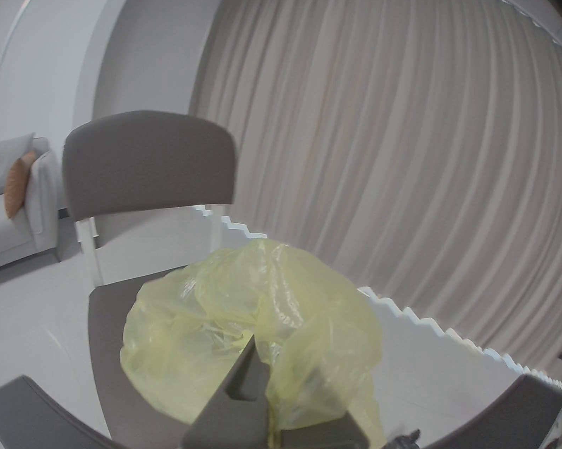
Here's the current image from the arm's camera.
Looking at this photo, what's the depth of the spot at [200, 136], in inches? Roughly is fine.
Roughly 14 in
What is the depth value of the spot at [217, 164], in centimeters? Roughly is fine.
Roughly 41 cm
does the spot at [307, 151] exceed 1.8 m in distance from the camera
No
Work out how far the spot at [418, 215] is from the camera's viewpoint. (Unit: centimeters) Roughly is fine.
Roughly 101 cm
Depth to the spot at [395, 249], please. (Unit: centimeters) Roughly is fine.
Roughly 113 cm
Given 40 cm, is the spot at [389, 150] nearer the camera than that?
No
